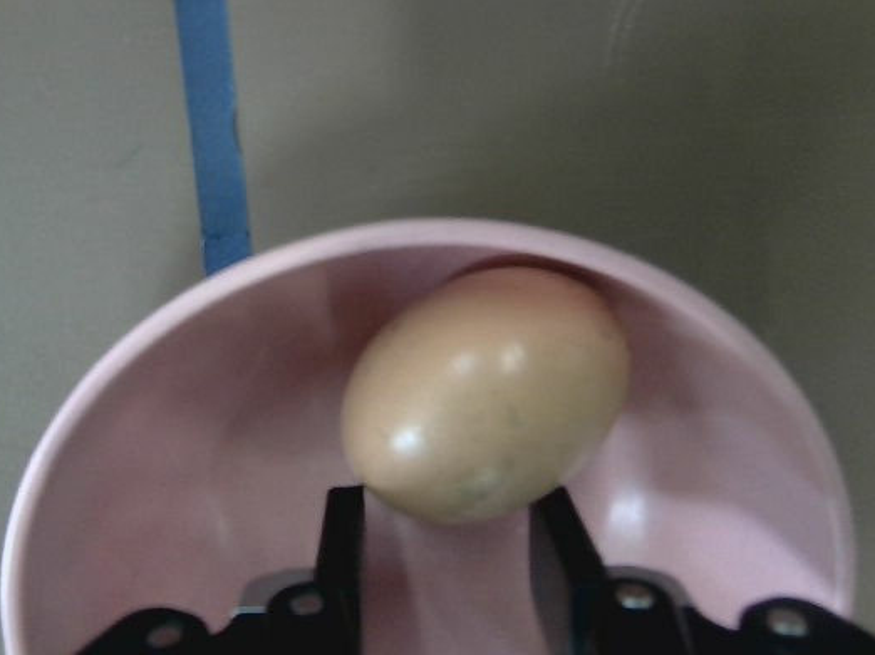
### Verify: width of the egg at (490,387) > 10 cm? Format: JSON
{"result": false}

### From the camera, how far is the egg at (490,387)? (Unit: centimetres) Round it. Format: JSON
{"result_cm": 14}

